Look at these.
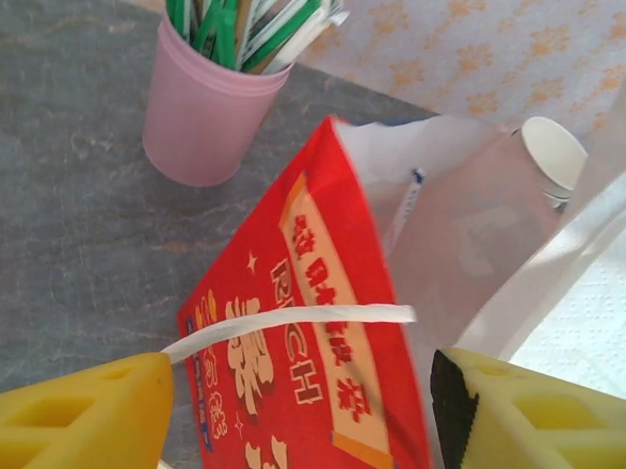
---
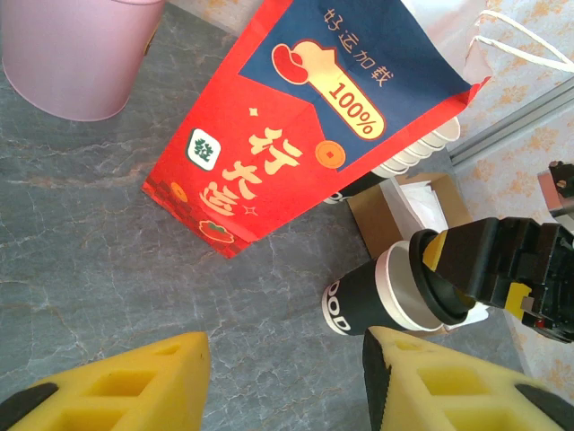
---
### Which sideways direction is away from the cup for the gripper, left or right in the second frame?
left

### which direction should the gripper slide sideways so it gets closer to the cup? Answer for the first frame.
left

